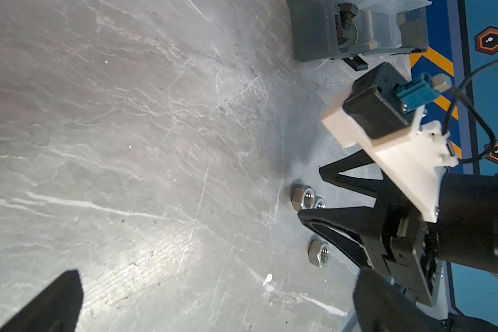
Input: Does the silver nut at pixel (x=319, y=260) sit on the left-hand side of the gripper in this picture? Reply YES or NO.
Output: NO
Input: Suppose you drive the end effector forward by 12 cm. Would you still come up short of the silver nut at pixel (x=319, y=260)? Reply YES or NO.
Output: YES
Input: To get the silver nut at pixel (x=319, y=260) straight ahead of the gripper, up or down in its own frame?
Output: down
